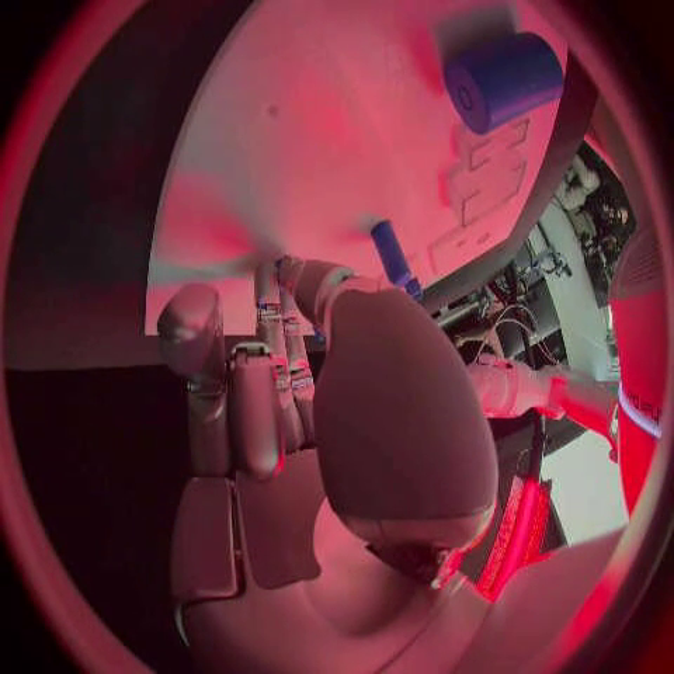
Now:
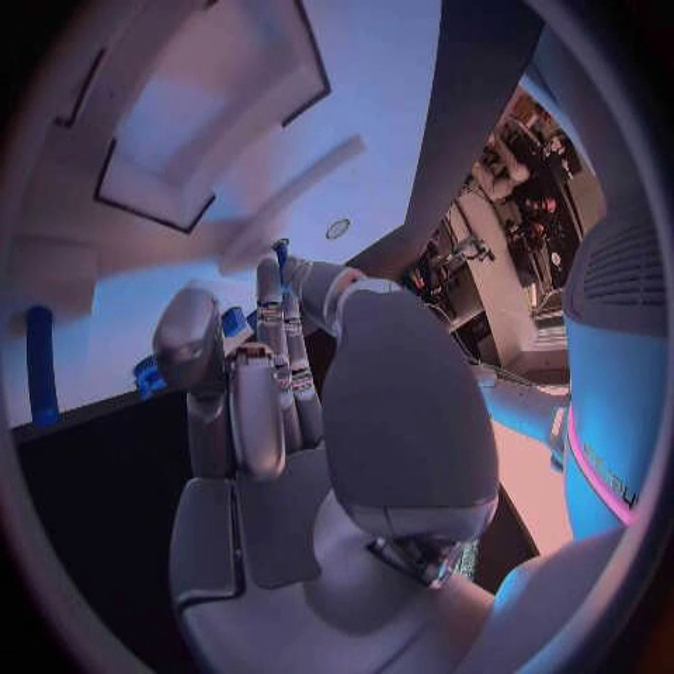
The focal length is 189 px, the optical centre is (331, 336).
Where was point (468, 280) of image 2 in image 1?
[545, 295]
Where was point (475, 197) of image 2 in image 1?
[551, 207]
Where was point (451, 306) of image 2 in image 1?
[530, 321]
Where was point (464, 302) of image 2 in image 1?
[541, 318]
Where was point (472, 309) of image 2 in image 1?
[549, 326]
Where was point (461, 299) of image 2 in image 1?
[539, 315]
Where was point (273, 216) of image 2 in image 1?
[468, 230]
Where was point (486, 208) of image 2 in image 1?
[562, 218]
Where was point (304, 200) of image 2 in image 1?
[480, 224]
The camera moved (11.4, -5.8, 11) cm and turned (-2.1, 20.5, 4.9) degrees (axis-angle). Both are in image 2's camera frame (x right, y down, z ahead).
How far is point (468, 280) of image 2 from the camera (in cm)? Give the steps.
In image 1: (545, 295)
Lens distortion: too large to triangulate
Depth ≈ 125.0 cm
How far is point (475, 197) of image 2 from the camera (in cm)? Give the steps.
In image 1: (551, 207)
Lens distortion: too large to triangulate
Depth ≈ 187.2 cm
